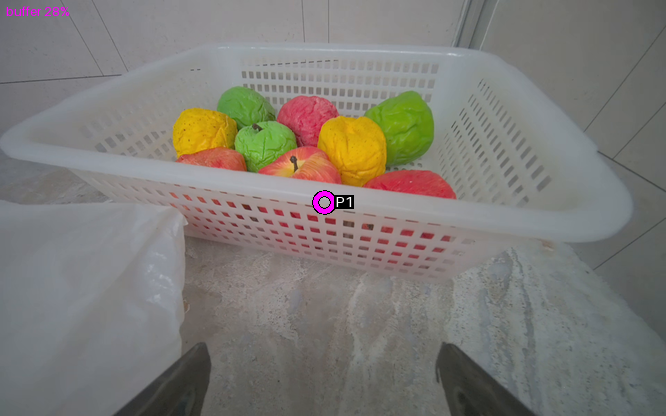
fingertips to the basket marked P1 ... 0.057 metres
